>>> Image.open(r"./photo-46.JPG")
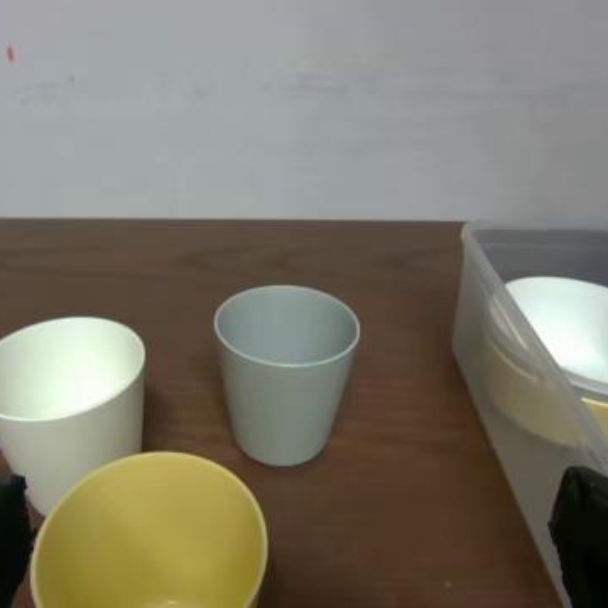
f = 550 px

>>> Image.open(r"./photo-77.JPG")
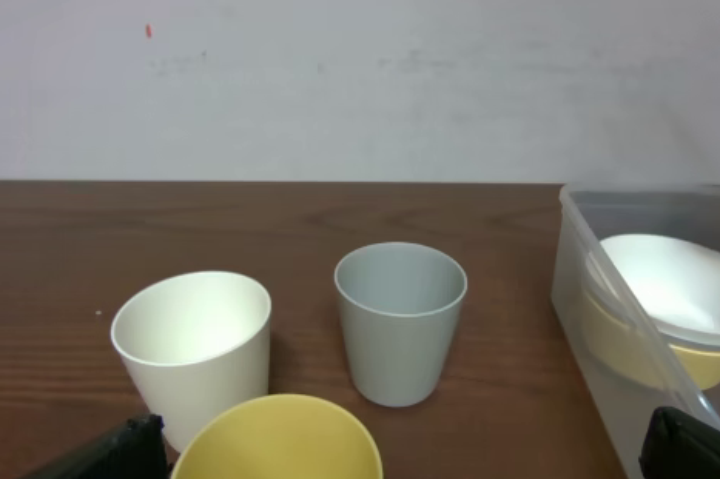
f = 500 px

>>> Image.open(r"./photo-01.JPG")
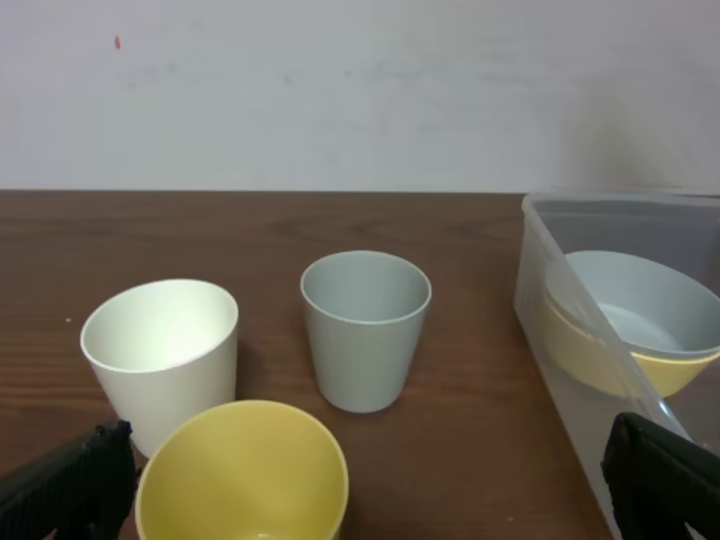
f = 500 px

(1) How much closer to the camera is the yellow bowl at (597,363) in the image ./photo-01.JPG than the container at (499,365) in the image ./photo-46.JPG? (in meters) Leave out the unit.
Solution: 0.055
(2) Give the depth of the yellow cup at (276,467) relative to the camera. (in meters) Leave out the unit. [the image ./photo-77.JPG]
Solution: 0.225
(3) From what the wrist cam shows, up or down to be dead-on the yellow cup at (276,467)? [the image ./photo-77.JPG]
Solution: down
